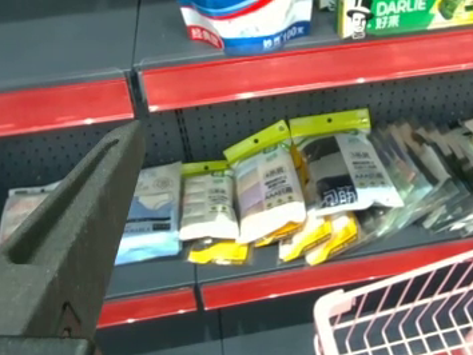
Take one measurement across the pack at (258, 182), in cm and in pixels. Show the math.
Real span ~ 11.8 cm
Edge pixels: (235, 188), (295, 175)
Apparent span = sqrt((295 - 235)**2 + (188 - 175)**2) = 61 px
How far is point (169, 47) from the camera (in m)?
0.45
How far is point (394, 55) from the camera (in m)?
0.45
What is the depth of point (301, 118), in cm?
88.9
